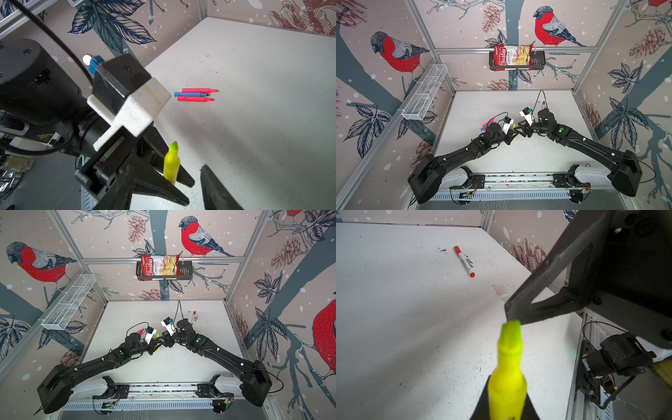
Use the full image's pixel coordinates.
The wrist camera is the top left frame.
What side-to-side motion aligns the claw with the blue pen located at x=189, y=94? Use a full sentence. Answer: The side-to-side move that centers the gripper on the blue pen located at x=189, y=94 is 77 millimeters right.
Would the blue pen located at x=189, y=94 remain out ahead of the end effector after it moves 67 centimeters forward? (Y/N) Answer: N
